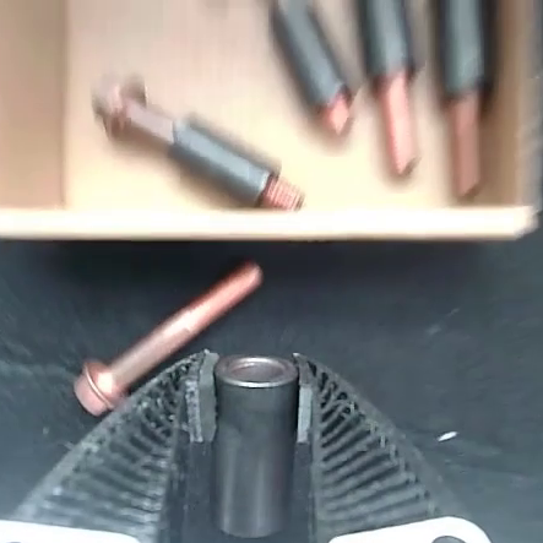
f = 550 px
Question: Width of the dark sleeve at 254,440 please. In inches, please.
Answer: 0.7 inches

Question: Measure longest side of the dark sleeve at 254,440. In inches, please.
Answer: 1.6 inches

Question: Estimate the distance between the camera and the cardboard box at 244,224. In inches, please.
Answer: 6.5 inches

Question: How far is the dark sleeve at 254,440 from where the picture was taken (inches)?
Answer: 4.8 inches

